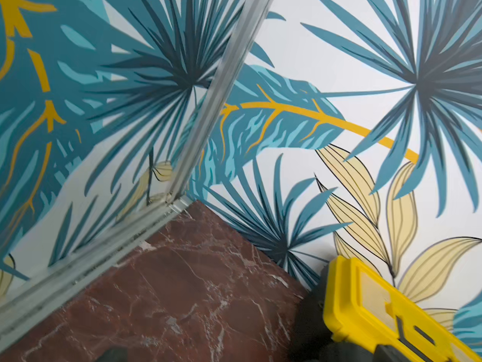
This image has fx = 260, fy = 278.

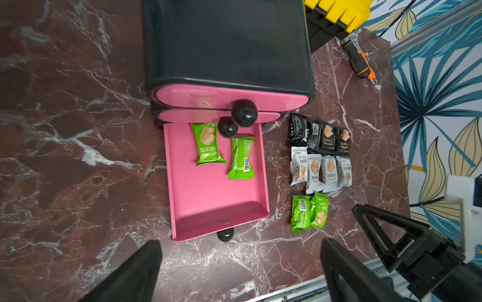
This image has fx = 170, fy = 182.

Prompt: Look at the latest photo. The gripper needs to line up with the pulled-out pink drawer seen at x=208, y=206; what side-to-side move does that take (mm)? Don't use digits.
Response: left fifty-eight millimetres

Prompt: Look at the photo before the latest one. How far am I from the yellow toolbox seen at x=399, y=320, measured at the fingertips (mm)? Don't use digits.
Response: four hundred forty-nine millimetres

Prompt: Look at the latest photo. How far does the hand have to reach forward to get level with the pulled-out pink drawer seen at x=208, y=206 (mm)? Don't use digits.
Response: one hundred seventy millimetres

